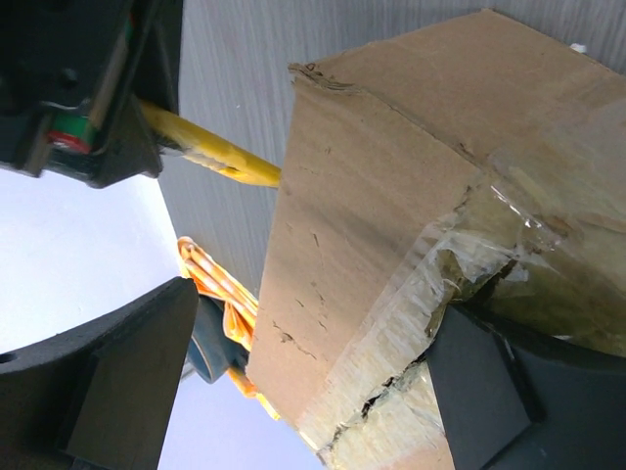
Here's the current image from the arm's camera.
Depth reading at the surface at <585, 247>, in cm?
approximately 8.0 cm
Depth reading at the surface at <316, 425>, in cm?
approximately 23.6 cm
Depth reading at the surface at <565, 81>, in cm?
approximately 12.1 cm
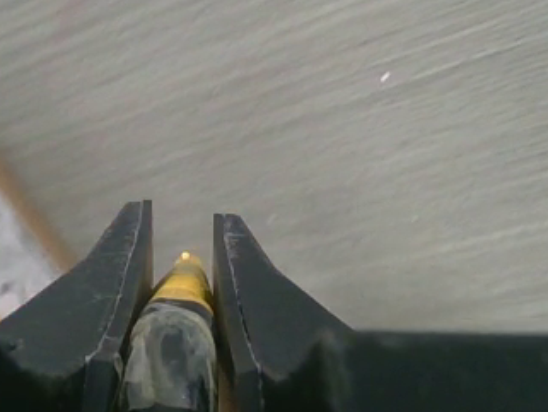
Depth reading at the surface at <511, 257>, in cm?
approximately 30.5 cm
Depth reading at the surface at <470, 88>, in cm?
approximately 32.6 cm
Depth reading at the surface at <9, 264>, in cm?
approximately 30.6 cm
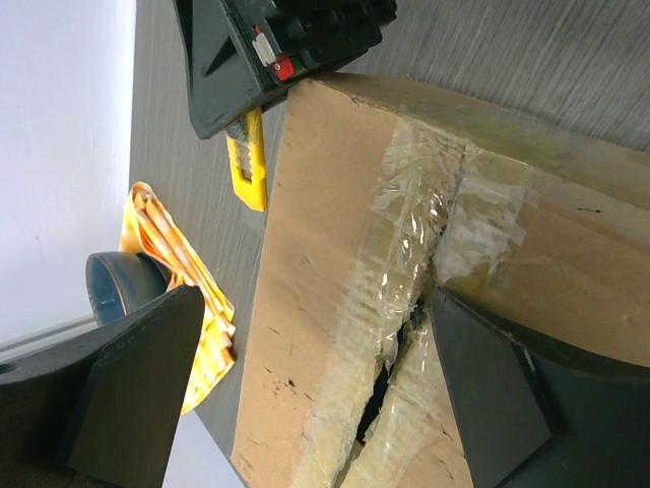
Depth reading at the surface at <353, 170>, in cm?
approximately 15.0 cm
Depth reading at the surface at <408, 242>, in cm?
approximately 14.2 cm
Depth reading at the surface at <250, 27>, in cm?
approximately 13.4 cm
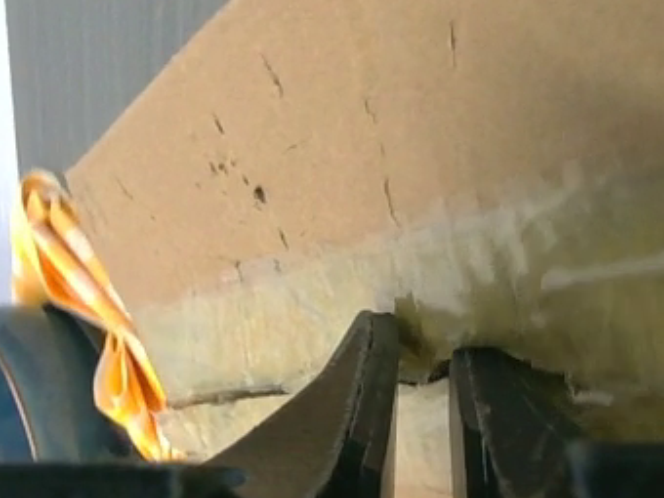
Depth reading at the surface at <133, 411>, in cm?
approximately 48.3 cm
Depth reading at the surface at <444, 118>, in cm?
approximately 13.2 cm
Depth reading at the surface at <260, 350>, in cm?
approximately 19.8 cm
